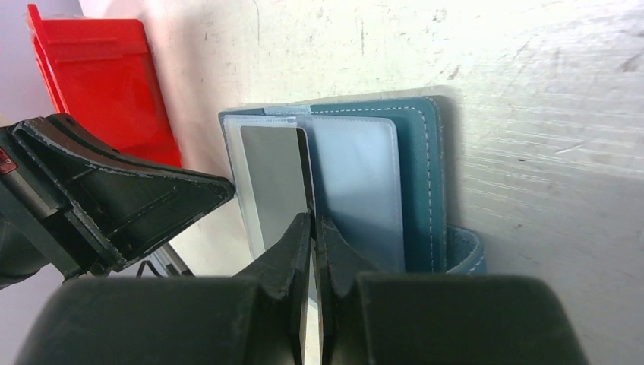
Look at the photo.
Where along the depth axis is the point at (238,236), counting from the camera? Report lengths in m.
0.267 m

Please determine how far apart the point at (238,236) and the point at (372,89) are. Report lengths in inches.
7.5 in

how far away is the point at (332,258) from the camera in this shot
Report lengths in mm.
92 mm

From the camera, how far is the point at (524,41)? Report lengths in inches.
3.0 in

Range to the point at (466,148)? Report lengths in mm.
94 mm

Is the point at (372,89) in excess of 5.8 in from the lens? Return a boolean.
False

